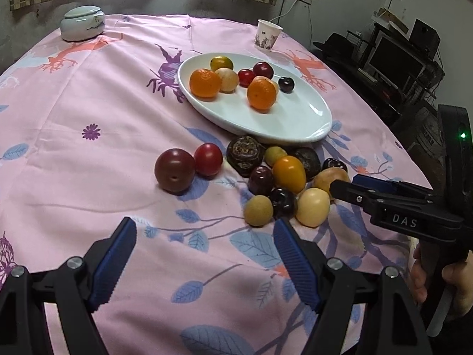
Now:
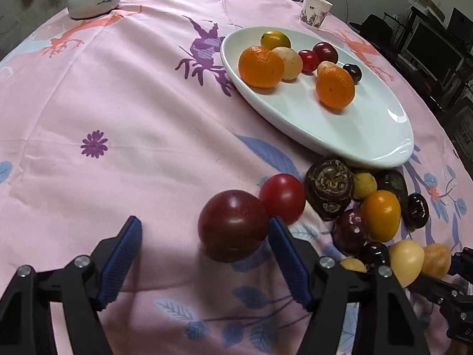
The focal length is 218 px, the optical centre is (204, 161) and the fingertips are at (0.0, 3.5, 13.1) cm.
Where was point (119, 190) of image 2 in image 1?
[107, 157]
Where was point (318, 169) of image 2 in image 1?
[234, 142]
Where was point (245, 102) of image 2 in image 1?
[191, 107]
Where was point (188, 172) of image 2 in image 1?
[151, 147]
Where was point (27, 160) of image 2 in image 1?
[41, 142]
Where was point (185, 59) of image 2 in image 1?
[153, 79]
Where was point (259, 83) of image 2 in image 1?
[202, 94]
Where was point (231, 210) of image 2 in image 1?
[173, 156]
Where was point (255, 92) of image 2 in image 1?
[199, 100]
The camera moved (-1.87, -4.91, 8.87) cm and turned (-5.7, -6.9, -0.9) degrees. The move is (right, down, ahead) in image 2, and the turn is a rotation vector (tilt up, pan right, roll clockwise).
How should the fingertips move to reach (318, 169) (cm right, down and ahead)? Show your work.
Same point in image 1: (234, 142)
Lens distortion: too large to triangulate
Depth by eye ≈ 13.6 cm
Right of the camera ≈ 7.9 cm
Down from the camera ≈ 0.6 cm
From the fingertips = (right, down, depth) - fingertips = (7.9, 0.6, 13.6) - (0.0, 3.5, 13.1) = (7.9, -2.9, 0.5) cm
Between the fingers? no
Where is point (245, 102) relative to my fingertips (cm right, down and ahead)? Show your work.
Same point in image 1: (191, 107)
Lens distortion: small
Corrected for the turn = (191, 107) rotated by (5.7, 6.9, 0.9) degrees = (218, 83)
Parallax in x = 218 - 245 = -27 px
Pixels from centre = 218 - 204 = 14 px
Depth = (focal length · move right - pixels from centre · move ahead) / parallax = (218 · (-1.87) - 14 · 8.87) / (-27) = (-407.66 - 124.18) / (-27) = -531.84 / (-27) = 19.7 cm
Right of the camera ≈ 3.9 cm
Down from the camera ≈ -5.5 cm
From the fingertips = (right, down, depth) - fingertips = (3.9, -5.5, 19.7) - (0.0, 3.5, 13.1) = (3.9, -9.0, 6.6) cm
Between the fingers? no
